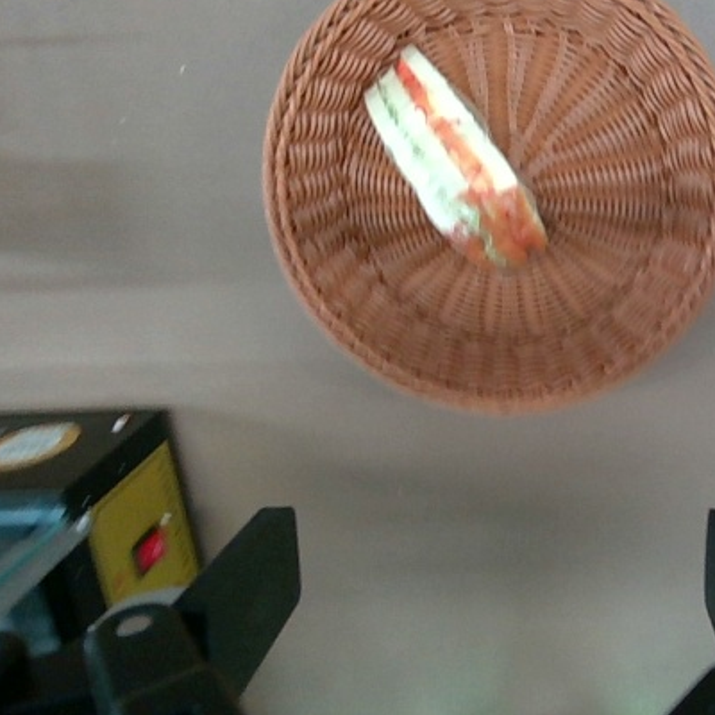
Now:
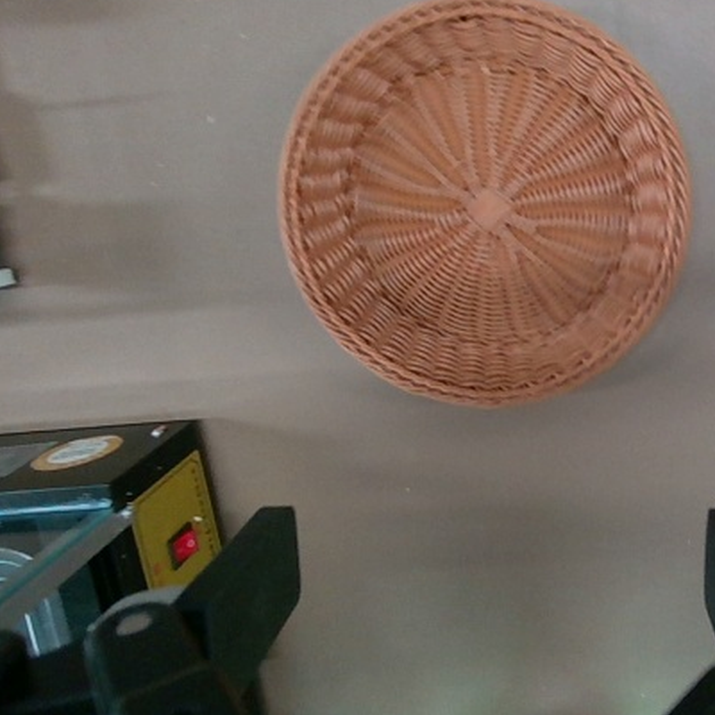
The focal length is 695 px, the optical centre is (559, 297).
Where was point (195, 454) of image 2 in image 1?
[163, 448]
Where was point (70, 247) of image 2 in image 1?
[16, 210]
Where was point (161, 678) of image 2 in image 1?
on the gripper
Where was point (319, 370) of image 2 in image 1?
[304, 360]
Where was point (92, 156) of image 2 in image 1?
[40, 105]
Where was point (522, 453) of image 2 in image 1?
[528, 456]
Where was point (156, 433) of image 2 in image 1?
[118, 426]
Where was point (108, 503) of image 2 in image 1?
[62, 510]
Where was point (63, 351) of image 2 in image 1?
[10, 327]
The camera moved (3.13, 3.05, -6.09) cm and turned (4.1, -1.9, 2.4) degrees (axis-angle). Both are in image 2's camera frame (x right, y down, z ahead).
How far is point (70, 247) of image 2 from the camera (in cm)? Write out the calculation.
In image 1: (16, 210)
Lens distortion: small
Without the rotation = (16, 210) rotated by (-4.1, 1.9, -2.4) degrees = (53, 283)
Shift in y = 283 - 247 = 36 px
Pixels from centre = 283 - 297 = -14 px
Depth = (focal length × move down - pixels from centre × move ahead) / shift = (695 × 3.05 - (-14) × (-6.09)) / 36 = (2119.75 - 85.26) / 36 = 2034.49 / 36 = 56.5 cm
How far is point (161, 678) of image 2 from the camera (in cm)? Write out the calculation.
In image 1: it moves with the camera, so can't triangulate
Depth ≈ 8.9 cm
